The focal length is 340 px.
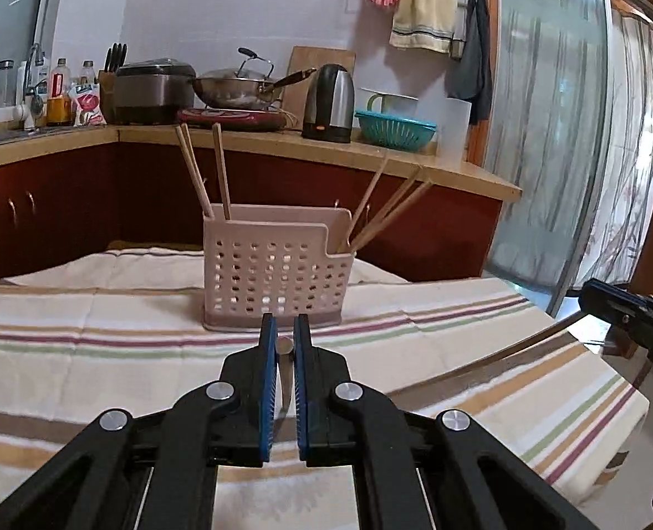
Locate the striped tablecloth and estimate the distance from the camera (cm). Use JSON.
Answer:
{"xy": [64, 371], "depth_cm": 27.0}

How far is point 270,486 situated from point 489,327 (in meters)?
0.420

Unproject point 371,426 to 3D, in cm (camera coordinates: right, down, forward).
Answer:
(1.0, 3.4, 6.6)

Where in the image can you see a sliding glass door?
(563, 133)

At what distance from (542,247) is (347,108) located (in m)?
1.288

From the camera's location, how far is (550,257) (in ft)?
5.030

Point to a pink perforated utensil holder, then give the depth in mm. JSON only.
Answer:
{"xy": [272, 274], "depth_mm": 388}

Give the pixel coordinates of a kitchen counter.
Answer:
(397, 155)

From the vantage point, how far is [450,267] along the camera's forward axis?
84.4cm

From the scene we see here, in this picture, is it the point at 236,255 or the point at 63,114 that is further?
the point at 63,114

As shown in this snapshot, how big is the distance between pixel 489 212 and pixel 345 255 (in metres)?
0.533

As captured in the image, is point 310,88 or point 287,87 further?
point 287,87

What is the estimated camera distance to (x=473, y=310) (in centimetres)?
55.0

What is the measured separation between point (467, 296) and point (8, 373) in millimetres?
702

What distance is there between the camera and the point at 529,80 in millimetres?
1241

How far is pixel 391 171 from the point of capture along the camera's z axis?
29.87 inches

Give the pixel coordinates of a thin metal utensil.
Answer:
[284,376]

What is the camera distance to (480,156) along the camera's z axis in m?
1.194

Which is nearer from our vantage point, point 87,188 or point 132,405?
point 132,405

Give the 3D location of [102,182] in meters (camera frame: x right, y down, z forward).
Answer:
(-0.650, -0.235, 0.821)

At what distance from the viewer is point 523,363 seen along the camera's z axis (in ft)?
1.390

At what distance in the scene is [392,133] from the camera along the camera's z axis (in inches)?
39.55
